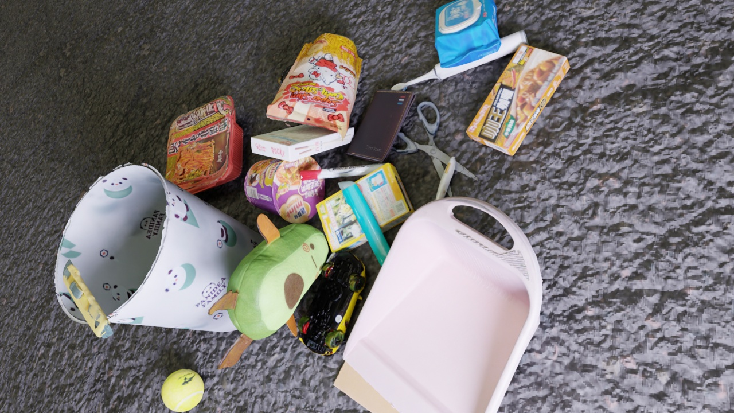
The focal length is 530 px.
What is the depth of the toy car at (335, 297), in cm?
77.4
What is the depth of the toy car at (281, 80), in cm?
96.9
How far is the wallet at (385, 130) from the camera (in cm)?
84.6
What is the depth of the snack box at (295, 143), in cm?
84.8
